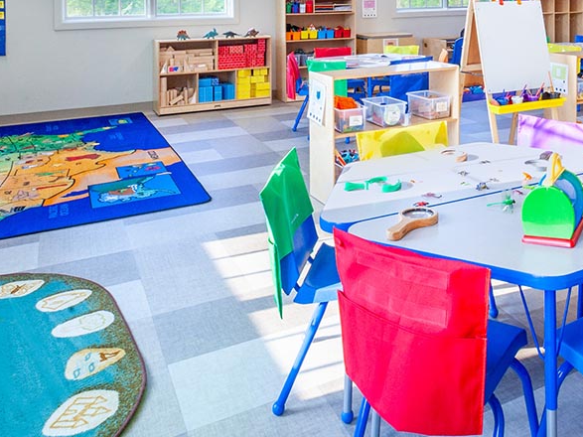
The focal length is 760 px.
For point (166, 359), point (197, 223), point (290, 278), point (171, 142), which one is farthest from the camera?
point (171, 142)

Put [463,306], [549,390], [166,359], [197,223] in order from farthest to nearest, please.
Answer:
[197,223] → [166,359] → [549,390] → [463,306]

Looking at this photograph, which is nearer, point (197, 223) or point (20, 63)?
point (197, 223)

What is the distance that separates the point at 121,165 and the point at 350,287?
5.36 metres

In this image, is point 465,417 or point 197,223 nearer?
point 465,417

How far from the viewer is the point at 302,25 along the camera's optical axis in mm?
10614

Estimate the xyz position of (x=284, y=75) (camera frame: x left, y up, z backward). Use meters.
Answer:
(0.07, 1.91, -10.27)

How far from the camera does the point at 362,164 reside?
325cm

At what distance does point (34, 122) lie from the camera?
9415 millimetres

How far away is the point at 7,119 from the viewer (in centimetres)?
951

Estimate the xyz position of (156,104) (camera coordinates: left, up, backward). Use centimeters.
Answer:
(165, 143, -994)

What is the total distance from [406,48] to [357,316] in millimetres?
5973

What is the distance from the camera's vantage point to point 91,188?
249 inches

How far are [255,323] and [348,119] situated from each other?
2126 mm

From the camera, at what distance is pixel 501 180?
9.39ft

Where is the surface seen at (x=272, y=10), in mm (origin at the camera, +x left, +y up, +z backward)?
(234, 2835, -10461)

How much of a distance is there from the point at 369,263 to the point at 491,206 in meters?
0.83

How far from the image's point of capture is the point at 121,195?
6.06 metres

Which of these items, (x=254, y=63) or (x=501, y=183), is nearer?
(x=501, y=183)

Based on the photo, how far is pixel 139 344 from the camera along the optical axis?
352 centimetres

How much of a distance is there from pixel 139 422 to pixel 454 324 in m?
1.52

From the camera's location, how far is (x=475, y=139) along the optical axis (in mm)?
7429

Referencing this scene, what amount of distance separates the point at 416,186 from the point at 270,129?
18.9 ft
